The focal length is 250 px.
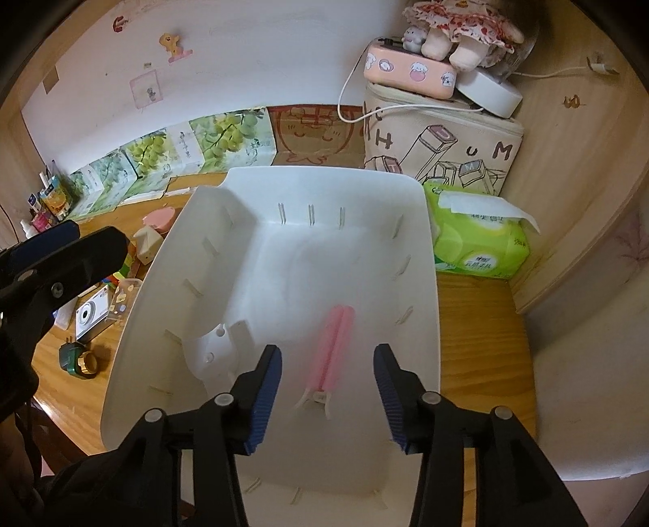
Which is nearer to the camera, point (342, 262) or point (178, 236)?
point (178, 236)

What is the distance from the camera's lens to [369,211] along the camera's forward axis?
0.915ft

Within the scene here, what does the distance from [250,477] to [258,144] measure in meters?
0.484

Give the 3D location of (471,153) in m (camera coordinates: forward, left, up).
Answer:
(0.223, -0.162, 0.151)

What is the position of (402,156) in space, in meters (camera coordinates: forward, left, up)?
(0.250, -0.084, 0.148)

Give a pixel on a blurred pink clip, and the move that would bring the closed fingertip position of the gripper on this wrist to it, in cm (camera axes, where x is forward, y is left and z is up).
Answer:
[335, 349], offset (8.3, -0.5, -1.8)

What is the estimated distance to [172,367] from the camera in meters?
0.215

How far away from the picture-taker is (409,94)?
0.608 ft

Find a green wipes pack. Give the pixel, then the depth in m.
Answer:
(478, 239), 0.226 m

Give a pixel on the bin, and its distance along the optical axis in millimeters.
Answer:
(325,172), 243 millimeters

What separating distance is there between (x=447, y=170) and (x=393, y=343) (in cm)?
21.1

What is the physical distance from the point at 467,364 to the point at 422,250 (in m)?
0.129

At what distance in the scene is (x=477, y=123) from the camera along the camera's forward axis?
188mm

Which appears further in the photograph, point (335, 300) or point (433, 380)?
point (335, 300)

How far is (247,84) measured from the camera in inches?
11.12

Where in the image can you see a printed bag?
[446,151]

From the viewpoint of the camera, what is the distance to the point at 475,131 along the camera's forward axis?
19.7 centimetres

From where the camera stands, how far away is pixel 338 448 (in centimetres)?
18.7

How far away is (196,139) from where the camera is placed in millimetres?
366

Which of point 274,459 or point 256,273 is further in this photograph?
point 256,273

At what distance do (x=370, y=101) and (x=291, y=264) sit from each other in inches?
8.47
